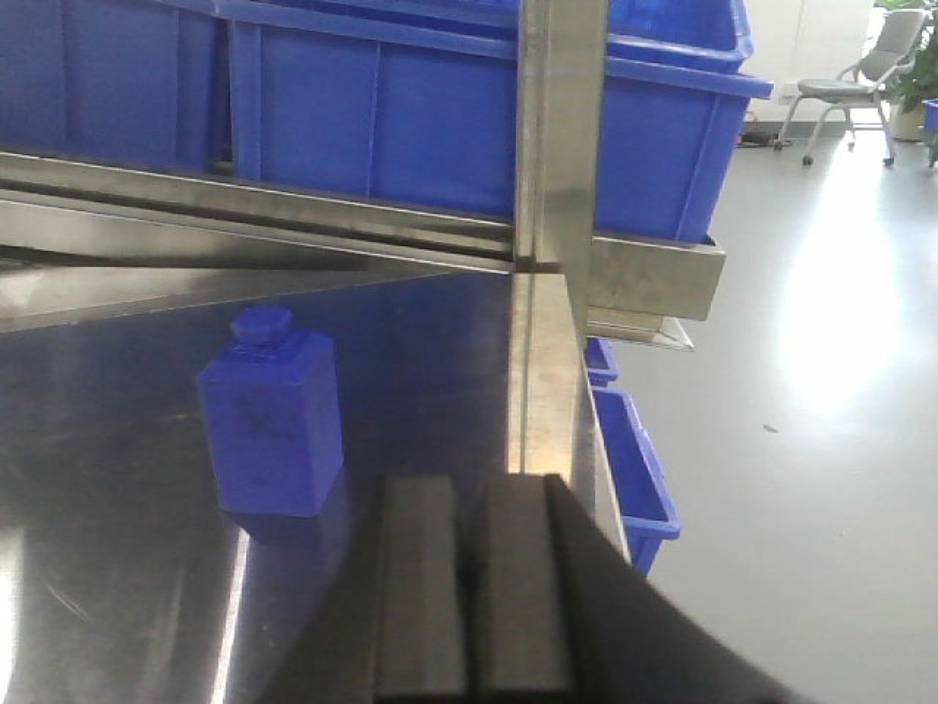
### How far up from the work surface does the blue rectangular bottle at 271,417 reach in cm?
8.6 centimetres.

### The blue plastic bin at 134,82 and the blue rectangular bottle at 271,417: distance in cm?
50.8 centimetres.

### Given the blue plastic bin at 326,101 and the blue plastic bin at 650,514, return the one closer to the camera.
The blue plastic bin at 326,101.

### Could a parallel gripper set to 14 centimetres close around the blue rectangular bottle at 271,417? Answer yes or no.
Yes.

